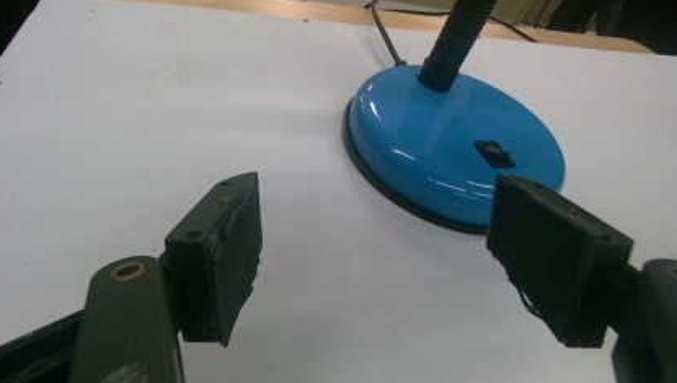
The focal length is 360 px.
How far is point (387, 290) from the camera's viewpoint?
15.5cm

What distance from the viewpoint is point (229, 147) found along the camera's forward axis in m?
0.195

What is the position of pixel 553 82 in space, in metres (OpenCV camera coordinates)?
(0.216, -0.110, 0.352)

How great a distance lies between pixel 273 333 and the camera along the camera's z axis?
0.434 ft

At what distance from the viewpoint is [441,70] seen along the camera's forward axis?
0.228 metres

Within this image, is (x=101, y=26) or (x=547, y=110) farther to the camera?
(x=547, y=110)

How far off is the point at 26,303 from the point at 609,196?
0.317 metres

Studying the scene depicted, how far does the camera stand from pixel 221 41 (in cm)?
27.5

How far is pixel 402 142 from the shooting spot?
19.2cm

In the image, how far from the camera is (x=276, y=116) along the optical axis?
0.223 meters

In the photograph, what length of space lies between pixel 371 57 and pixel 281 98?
0.361 ft

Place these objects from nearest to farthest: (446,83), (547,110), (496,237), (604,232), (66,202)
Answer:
(604,232) < (496,237) < (66,202) < (446,83) < (547,110)

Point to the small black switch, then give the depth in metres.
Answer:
[493, 152], 0.195 metres

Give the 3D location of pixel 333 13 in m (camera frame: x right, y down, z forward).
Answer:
(-0.005, -0.193, 0.384)

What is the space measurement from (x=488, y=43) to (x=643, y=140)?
17.7 cm

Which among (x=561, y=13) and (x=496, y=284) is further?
(x=561, y=13)

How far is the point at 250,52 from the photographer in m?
0.272

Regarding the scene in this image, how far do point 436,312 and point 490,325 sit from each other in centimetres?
2.5
